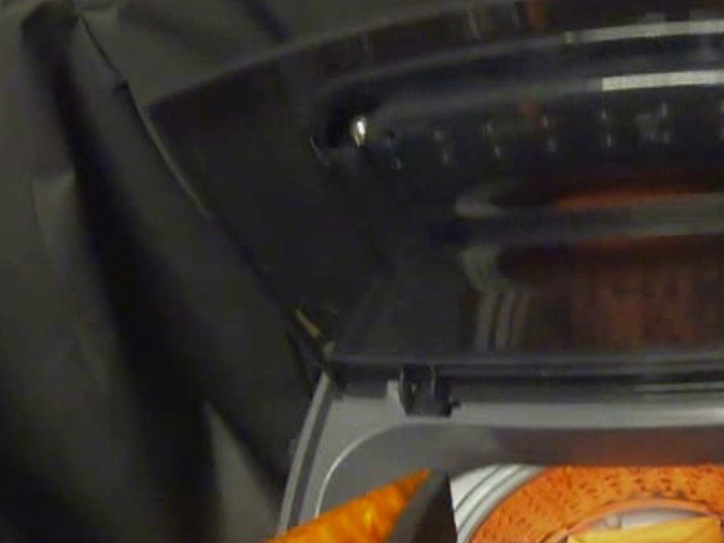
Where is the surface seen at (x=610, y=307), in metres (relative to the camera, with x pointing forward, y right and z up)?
(0.254, 0.113, -0.020)

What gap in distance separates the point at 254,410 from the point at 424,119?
90.5 centimetres

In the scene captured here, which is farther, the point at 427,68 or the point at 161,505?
the point at 161,505

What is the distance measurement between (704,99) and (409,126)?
0.340 ft

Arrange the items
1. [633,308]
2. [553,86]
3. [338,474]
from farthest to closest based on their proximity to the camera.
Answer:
1. [338,474]
2. [633,308]
3. [553,86]

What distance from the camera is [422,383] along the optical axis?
0.346 metres

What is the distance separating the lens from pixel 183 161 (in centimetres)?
27.4

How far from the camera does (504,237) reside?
23.9cm

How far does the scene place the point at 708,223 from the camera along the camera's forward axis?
0.640 ft

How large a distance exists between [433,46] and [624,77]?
0.209 ft

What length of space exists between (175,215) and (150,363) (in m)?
0.240

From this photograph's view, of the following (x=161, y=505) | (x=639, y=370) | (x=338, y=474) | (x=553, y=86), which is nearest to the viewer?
(x=553, y=86)

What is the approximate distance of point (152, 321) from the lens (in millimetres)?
824

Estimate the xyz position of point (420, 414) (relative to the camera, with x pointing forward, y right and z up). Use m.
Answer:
(0.339, 0.030, -0.096)

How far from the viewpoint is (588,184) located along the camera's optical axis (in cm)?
20.1

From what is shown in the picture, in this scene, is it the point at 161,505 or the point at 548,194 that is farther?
the point at 161,505

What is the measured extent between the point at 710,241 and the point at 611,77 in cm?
9.3

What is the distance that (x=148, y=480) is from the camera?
0.764 metres

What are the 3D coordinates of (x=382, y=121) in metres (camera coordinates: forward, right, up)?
(0.210, 0.005, 0.062)

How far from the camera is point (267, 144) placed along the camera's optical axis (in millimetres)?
244

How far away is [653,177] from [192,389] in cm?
85.0

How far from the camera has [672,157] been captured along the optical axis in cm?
17.7

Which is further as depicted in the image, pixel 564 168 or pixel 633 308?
pixel 633 308
